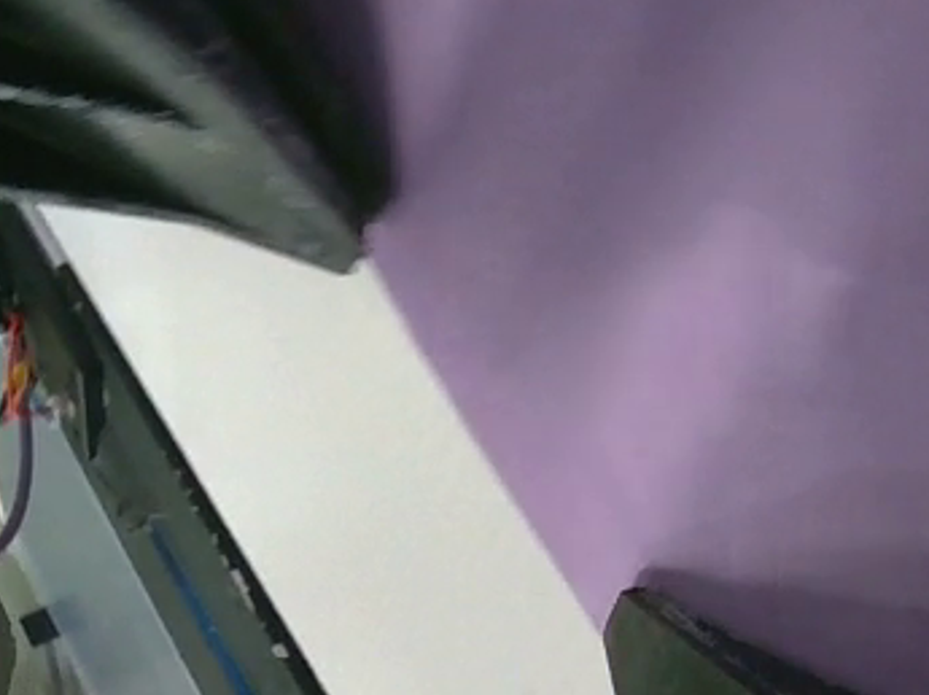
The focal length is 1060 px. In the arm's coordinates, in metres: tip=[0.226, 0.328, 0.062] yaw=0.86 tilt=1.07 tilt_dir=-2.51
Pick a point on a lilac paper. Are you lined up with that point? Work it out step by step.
Lilac paper: pixel (774, 230)
Spot straight below the gripper: (561, 479)
Error right in the picture ≈ 0.025 m
Error up in the picture ≈ 0.055 m
Picture right, in the arm's axes = (cos(yaw), sin(yaw)) = (cos(0.86), sin(0.86)) = (0.652, 0.758)
Picture up, in the arm's axes = (-sin(yaw), cos(yaw)) = (-0.758, 0.652)
Move = error right × picture right + error up × picture up = 0.025 × (0.652, 0.758) + 0.055 × (-0.758, 0.652) = (-0.025, 0.055) m
Goal = tip + move = (0.226, 0.328) + (-0.025, 0.055) = (0.201, 0.383) m
Length of the move = √((-0.025)² + 0.055²) = 0.060 m
Lined up (within 0.02 m)? 0.060 ≥ 0.02, so no
